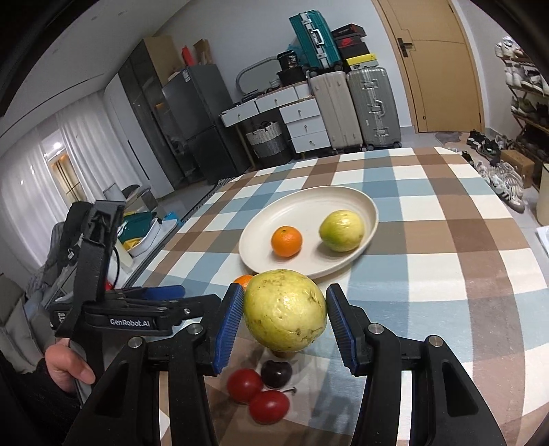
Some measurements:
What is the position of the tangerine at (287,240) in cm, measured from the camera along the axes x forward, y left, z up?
(26.0, -0.3, -0.3)
